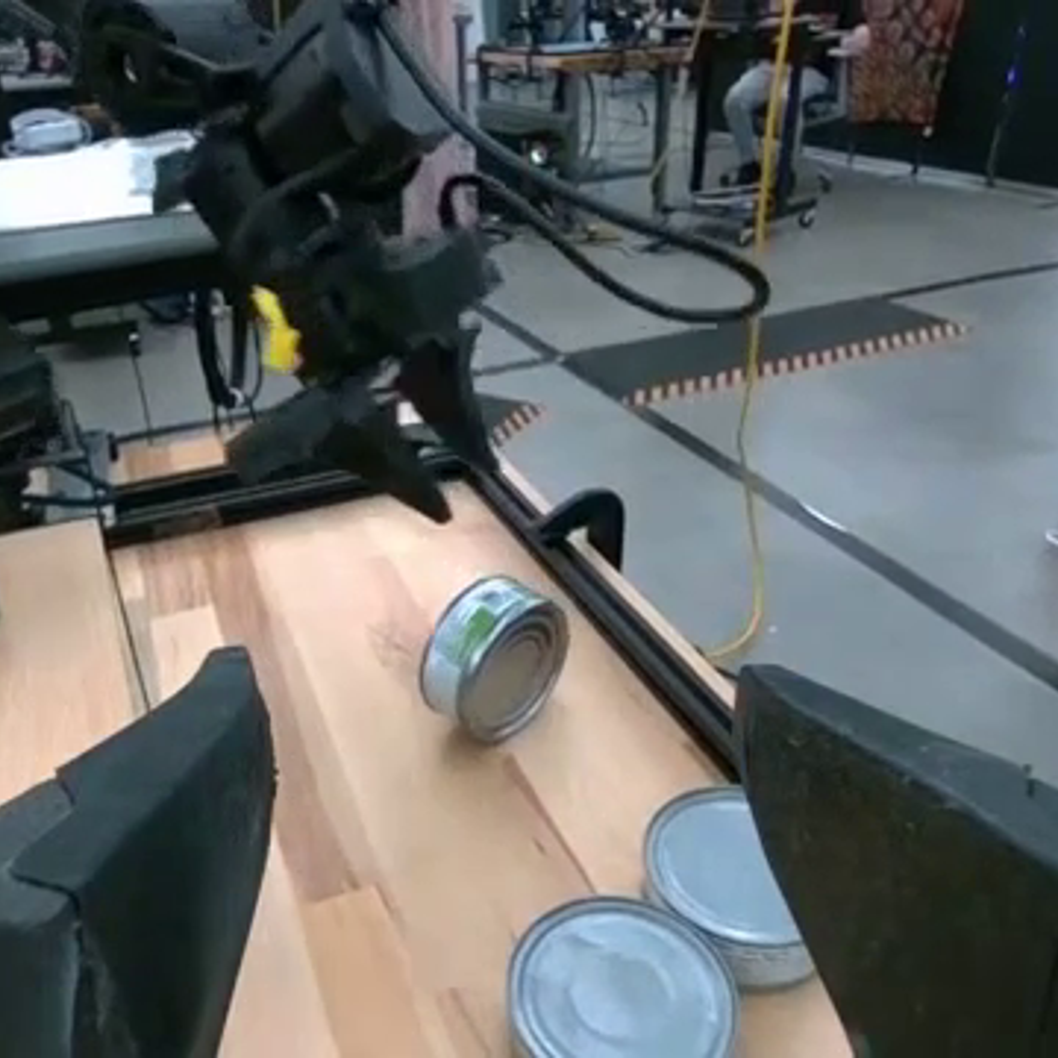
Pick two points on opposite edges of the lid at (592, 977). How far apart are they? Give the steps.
Real size ~ 8.3 cm
Edge pixels: (509, 977), (727, 977)
Size in pixels = 727 - 509 = 218 px
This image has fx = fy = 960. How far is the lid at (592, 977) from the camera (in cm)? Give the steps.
Distance = focal length * real size / size in pixels = 960 * 8.3 / 218 = 36.6 cm
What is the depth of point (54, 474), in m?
0.768
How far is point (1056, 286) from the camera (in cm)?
394.3
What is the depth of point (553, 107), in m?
5.268
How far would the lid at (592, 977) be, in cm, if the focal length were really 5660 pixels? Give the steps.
Distance = focal length * real size / size in pixels = 5660 * 8.3 / 218 = 215.5 cm
